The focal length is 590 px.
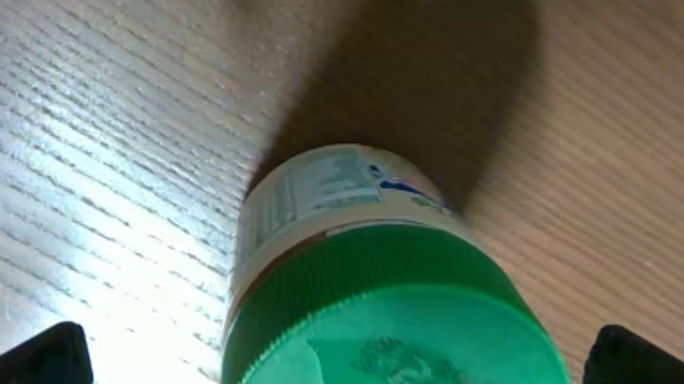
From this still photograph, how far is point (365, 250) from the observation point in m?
0.107

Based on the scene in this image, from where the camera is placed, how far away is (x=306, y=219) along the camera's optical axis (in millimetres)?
126

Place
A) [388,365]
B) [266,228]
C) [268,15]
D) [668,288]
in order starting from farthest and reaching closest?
[668,288] > [268,15] > [266,228] > [388,365]

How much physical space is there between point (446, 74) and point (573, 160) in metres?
0.053

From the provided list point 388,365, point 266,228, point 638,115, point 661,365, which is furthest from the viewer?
point 638,115

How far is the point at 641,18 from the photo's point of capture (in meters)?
0.173

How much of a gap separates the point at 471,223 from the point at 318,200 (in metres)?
0.075

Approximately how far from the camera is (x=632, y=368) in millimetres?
84

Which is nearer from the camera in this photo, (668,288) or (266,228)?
(266,228)

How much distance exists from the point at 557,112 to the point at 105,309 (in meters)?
0.154

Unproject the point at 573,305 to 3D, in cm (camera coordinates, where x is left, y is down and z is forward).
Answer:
(-8.1, 4.0, 20.9)

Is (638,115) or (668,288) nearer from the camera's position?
(638,115)

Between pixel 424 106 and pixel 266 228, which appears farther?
pixel 424 106

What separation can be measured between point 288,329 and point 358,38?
95 millimetres

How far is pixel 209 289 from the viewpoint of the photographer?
0.613ft

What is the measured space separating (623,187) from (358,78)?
0.098m

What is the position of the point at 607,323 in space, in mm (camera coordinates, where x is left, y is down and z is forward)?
(-95, 47, 213)

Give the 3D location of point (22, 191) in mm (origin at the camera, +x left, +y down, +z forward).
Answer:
(92, 0, 167)

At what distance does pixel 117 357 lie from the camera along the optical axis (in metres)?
0.191

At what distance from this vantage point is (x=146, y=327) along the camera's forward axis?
18.9cm

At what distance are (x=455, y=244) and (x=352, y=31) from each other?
77 mm

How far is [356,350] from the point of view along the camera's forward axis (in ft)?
0.326

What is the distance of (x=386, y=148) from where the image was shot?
178 millimetres
